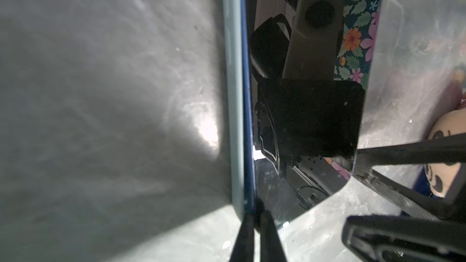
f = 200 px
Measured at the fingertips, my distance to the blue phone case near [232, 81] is 6.3 centimetres.
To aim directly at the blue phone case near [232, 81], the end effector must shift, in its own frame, up.
